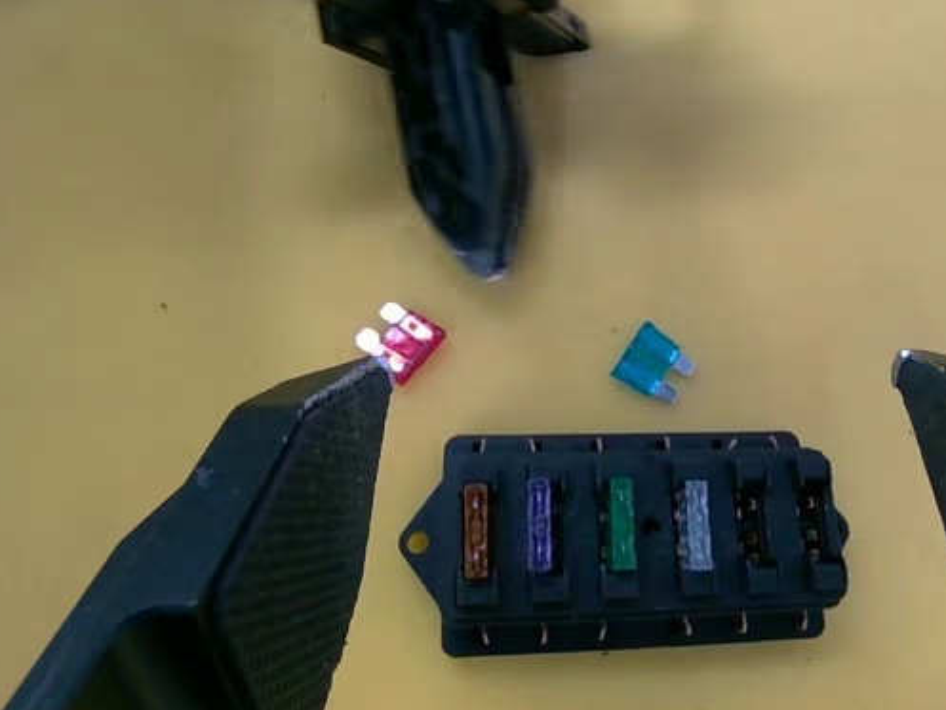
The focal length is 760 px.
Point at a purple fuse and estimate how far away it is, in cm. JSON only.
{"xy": [537, 488], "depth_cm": 16.2}
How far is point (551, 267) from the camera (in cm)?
21.9
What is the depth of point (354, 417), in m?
0.091
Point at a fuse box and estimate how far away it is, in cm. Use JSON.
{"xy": [551, 541], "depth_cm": 15.8}
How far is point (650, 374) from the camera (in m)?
0.205
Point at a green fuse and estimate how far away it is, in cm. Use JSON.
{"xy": [623, 560], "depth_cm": 15.7}
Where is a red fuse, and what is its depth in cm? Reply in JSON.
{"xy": [412, 337], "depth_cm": 19.9}
